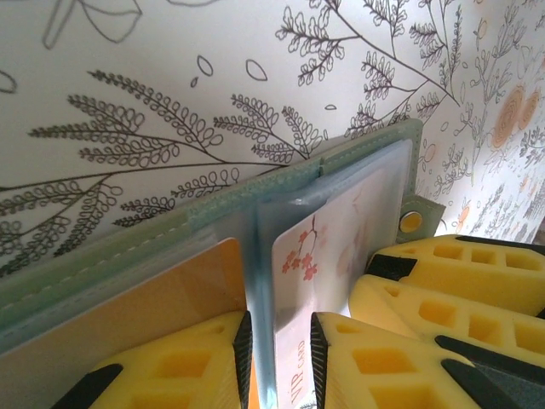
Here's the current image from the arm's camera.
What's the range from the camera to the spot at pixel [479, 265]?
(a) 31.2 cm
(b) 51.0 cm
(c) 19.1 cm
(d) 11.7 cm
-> (d) 11.7 cm
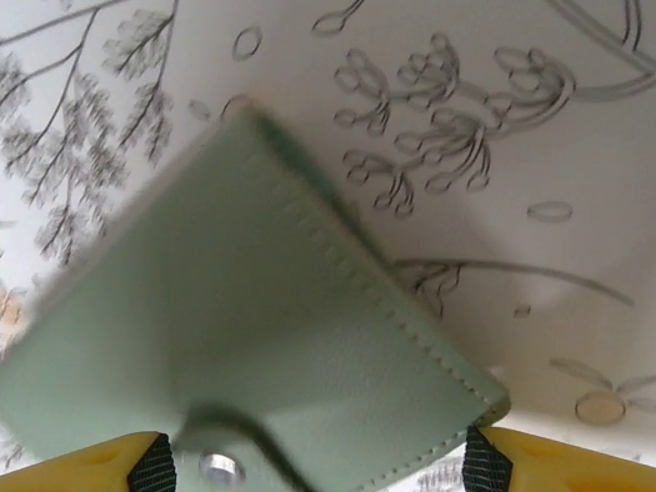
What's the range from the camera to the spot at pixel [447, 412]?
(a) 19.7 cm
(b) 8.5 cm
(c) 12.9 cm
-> (b) 8.5 cm
